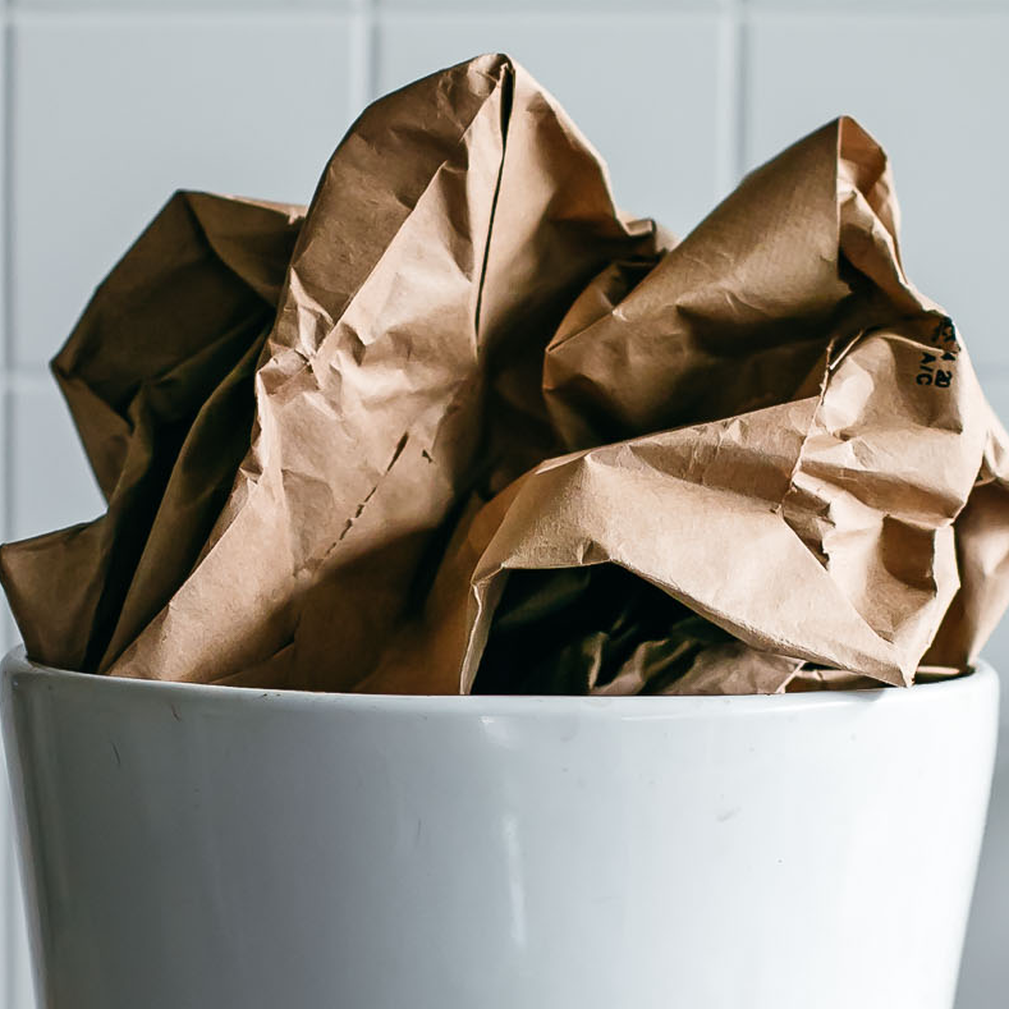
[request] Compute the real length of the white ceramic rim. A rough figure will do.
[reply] about 0.21 metres
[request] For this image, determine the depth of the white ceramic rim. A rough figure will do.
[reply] about 0.79 metres
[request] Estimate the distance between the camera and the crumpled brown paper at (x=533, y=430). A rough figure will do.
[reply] about 0.86 metres
